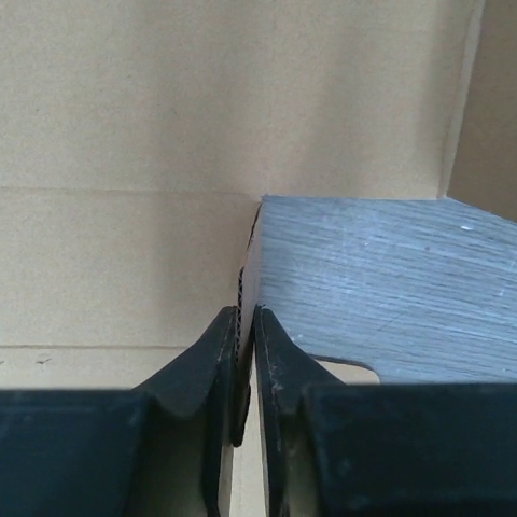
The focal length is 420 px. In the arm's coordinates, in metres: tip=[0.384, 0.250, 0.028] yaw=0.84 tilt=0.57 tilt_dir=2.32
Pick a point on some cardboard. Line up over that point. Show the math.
Cardboard: pixel (106, 142)
Where the gripper would land: (241, 299)
Gap right in the picture ≈ -0.044 m
Gap up in the picture ≈ 0.058 m
Picture right, in the arm's axes = (cos(yaw), sin(yaw)) = (cos(0.84), sin(0.84)) = (0.667, 0.745)
Picture up, in the arm's axes = (-sin(yaw), cos(yaw)) = (-0.745, 0.667)
Move = gap right × picture right + gap up × picture up = -0.044 × (0.667, 0.745) + 0.058 × (-0.745, 0.667) = (-0.073, 0.006) m
New position = tip + move = (0.384, 0.250) + (-0.073, 0.006) = (0.311, 0.256) m
Length of the move = √((-0.073)² + 0.006²) = 0.073 m
Lined up before moving (within 0.02 m)? 0.073 ≥ 0.02, so no
